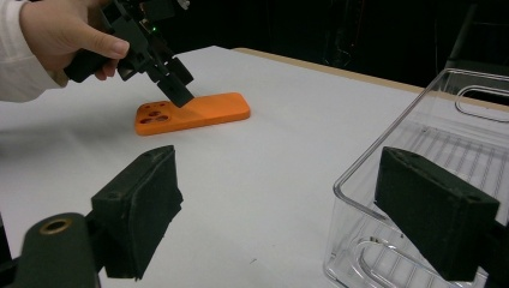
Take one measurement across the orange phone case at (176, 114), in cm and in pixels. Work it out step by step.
Physical size ≈ 14.7 cm
Edges: (136, 121), (246, 104)
Size in the image = √((246 - 136)² + (121 - 104)²) = 111 px
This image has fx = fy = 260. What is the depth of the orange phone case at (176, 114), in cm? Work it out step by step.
Depth = focal length · physical size / size in the image = 260 · 14.7 / 111 = 34.4 cm
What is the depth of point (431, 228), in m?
0.072
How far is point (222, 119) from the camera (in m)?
0.344
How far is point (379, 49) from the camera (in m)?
1.708
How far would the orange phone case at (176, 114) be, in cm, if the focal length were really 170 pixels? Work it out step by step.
Depth = focal length · physical size / size in the image = 170 · 14.7 / 111 = 22.5 cm
